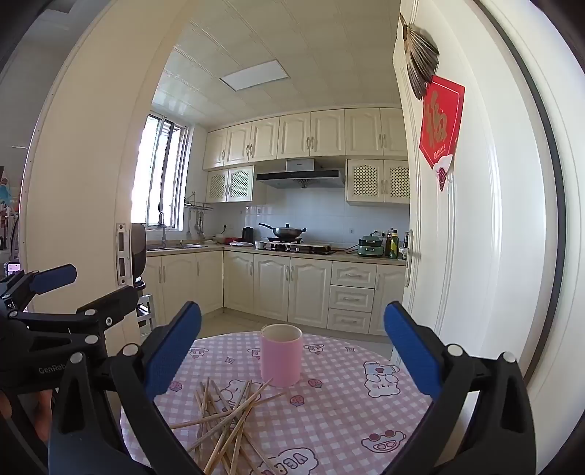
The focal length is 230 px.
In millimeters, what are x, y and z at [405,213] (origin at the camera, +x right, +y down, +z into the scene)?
(1192, -261, 2150)

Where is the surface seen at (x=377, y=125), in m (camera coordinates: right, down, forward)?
(0.841, -1.099, 1.904)

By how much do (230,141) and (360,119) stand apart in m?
1.557

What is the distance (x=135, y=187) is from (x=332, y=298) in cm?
227.0

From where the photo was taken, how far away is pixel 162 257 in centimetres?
162.8

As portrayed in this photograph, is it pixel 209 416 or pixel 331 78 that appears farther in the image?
pixel 331 78

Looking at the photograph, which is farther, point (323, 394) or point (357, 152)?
point (357, 152)

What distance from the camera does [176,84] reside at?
1.570 meters

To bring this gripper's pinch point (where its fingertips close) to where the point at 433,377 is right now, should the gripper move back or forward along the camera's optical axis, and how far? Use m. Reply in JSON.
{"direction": "back", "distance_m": 0.070}

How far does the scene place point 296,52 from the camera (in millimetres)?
1271

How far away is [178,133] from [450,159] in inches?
115.03

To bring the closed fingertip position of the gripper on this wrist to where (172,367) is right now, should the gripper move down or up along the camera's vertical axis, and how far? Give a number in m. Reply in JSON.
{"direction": "down", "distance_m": 0.017}

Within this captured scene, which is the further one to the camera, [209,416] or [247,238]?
[247,238]

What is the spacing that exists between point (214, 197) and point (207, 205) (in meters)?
0.167

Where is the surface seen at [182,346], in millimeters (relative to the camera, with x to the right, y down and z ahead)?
(-49, 49, 85)

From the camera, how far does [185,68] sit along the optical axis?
4.436ft

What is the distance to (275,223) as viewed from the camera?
8.948 feet

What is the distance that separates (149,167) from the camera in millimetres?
2050

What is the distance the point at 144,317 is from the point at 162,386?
1.073 metres

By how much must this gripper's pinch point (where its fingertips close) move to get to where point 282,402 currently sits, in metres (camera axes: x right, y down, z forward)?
(-0.018, 0.251, 0.189)

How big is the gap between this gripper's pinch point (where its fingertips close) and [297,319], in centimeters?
211.2

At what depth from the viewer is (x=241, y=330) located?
6.609 feet

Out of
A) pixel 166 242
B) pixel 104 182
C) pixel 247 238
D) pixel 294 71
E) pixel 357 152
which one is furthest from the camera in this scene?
pixel 247 238

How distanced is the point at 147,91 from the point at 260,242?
2.073m

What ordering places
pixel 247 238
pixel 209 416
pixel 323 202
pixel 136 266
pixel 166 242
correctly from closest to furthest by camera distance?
pixel 209 416 → pixel 136 266 → pixel 166 242 → pixel 323 202 → pixel 247 238

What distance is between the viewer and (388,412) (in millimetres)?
270

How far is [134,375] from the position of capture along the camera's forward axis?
5.0cm
